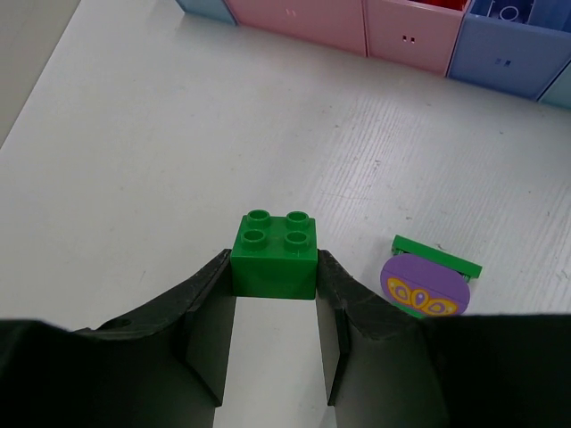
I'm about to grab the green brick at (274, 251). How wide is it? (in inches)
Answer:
1.3 in
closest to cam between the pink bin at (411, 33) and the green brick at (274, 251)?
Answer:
The green brick
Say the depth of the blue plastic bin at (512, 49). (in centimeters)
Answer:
24.4 cm
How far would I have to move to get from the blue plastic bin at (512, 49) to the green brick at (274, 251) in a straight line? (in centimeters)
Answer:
23.9 cm
